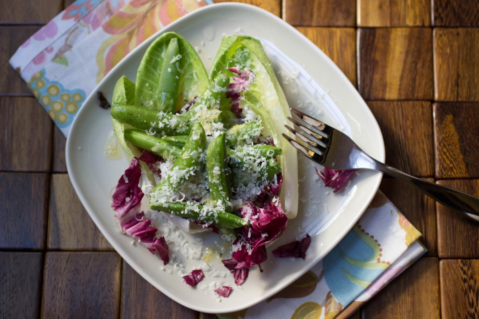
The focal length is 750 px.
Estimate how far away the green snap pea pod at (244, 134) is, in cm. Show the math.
Edge pixels: (225, 137), (263, 128)
Physical span ≈ 3.0 cm
Span in pixels = √((263 - 225)² + (137 - 128)²) = 39 px
Depth = focal length × physical span / span in pixels = 750 × 3.0 / 39 = 57.7 cm
